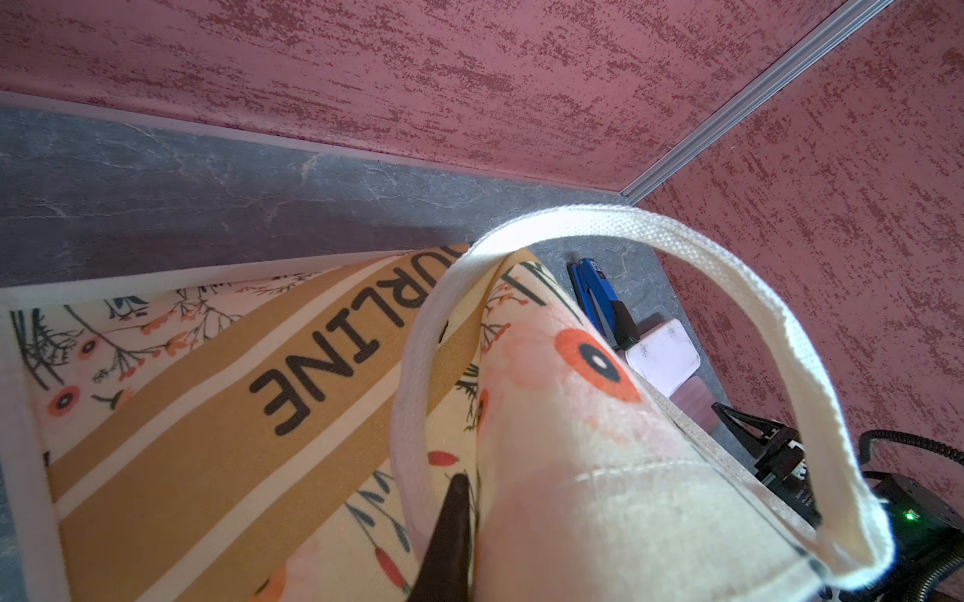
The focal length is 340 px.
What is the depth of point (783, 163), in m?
0.614
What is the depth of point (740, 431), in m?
0.438
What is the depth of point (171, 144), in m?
0.313
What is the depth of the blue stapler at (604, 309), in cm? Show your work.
Physical size ≈ 14.7 cm
Endpoints: (574, 263), (629, 347)
Size in pixels = √((629 - 574)² + (347 - 263)²) = 100 px
Depth = focal length · physical size / size in pixels = 340 · 14.7 / 100 = 50.0 cm
